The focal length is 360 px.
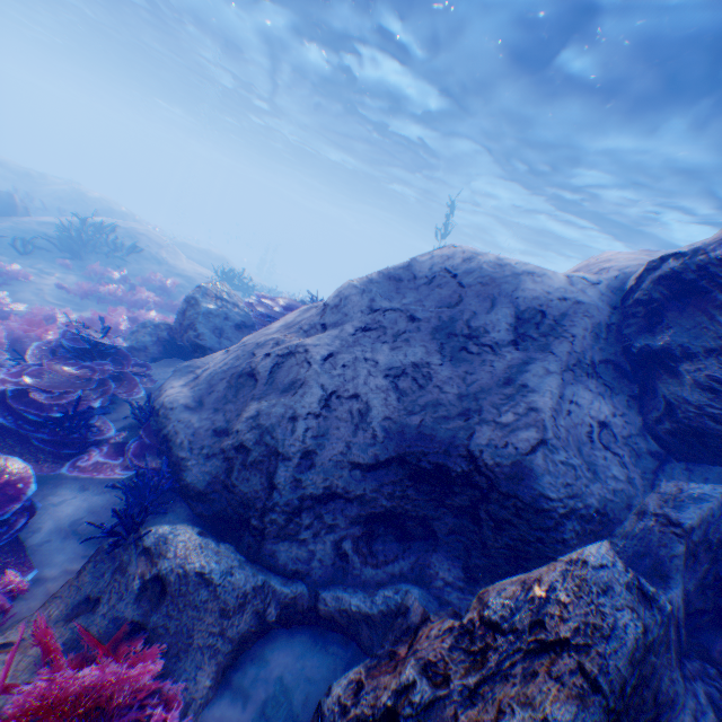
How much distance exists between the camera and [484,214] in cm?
2709

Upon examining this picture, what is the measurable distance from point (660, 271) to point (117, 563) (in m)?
6.45

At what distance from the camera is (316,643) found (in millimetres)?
3441

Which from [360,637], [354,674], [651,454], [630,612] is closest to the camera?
[630,612]

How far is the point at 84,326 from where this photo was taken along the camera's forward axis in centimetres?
564

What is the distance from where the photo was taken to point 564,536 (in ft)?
10.7

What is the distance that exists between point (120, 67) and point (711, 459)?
1747 inches

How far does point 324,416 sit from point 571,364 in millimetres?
2911

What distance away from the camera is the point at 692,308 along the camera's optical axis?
12.8 feet

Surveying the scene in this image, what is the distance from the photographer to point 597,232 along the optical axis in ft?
69.1

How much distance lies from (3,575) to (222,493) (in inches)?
76.7

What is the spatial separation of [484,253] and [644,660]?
4488mm

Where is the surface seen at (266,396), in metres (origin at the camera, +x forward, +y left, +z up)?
(4.40, 1.15, -0.43)

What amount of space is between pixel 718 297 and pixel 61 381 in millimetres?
7682

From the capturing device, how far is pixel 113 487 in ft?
14.6

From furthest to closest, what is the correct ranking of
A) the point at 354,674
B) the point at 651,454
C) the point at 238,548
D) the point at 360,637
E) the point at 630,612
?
the point at 651,454, the point at 238,548, the point at 360,637, the point at 354,674, the point at 630,612

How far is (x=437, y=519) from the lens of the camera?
13.3 ft

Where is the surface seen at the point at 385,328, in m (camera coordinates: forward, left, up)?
(4.74, -0.32, 0.42)

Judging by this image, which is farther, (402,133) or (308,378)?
(402,133)

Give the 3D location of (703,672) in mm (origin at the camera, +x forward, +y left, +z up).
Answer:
(2840, -2693, -2454)

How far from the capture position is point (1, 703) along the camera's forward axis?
7.52 feet

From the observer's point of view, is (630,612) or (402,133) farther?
(402,133)

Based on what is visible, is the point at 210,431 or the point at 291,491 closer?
the point at 291,491
